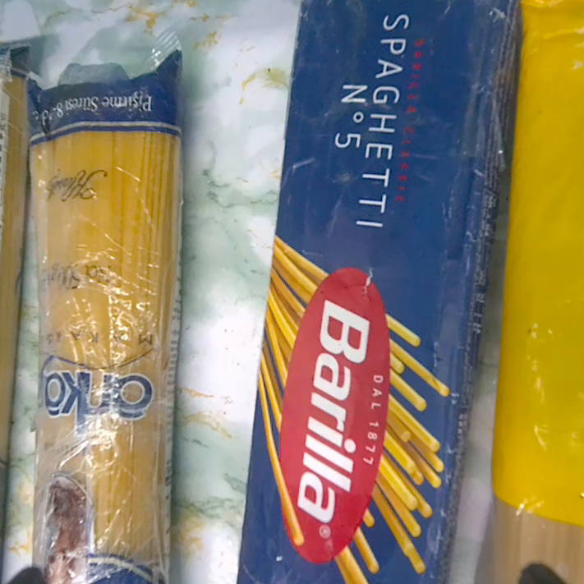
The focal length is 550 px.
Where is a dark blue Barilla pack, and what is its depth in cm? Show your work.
Position in the image: (403, 71)
Edge pixels: (260, 370), (471, 393)
Size in the image = √((471 - 260)² + (393 - 370)²) = 212 px
Physical size ≈ 6.6 cm
Depth = focal length · physical size / size in the image = 550 · 6.6 / 212 = 17.1 cm
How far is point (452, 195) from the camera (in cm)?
17.1
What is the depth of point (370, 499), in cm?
16.4
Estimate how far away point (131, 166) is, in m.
0.226
